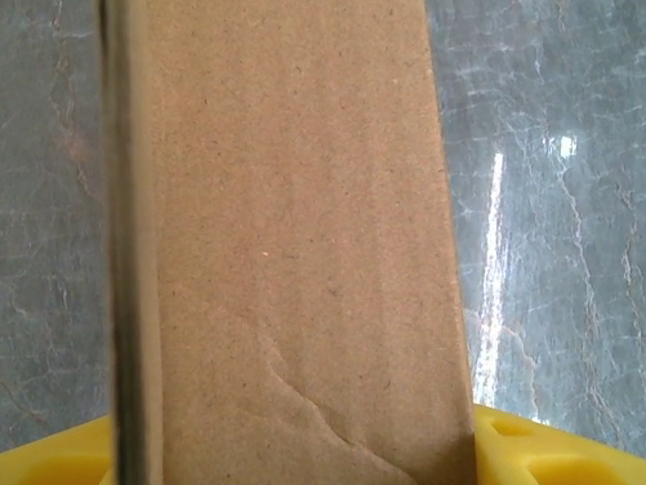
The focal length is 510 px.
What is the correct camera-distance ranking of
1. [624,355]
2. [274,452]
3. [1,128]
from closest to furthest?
[274,452] → [1,128] → [624,355]

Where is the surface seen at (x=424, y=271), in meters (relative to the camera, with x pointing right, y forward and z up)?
(0.016, 0.080, -0.005)

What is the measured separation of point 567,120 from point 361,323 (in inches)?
10.14

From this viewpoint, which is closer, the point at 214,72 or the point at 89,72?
the point at 214,72

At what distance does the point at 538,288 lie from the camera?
0.859ft

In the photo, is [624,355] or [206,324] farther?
[624,355]

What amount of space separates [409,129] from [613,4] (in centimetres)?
29.8

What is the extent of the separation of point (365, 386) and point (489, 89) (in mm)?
246

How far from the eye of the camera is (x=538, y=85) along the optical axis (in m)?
0.285

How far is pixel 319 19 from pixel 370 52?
0.010 meters

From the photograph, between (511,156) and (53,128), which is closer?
(53,128)

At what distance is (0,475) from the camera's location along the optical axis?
0.064 metres

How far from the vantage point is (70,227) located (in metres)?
0.236

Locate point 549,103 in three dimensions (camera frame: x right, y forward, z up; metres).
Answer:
(0.126, 0.284, 0.077)

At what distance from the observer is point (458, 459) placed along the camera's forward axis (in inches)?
2.98

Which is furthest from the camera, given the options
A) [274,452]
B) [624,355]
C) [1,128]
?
[624,355]

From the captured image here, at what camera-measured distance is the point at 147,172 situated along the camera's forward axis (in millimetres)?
77

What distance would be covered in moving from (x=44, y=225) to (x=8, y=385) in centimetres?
7.3

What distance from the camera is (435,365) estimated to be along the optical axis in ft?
0.254

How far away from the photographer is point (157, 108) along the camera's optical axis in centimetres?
7.8

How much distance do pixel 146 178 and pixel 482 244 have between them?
21.6cm

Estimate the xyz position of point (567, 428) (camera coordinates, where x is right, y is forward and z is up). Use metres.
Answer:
(0.120, 0.250, -0.091)

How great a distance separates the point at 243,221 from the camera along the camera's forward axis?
0.076 metres
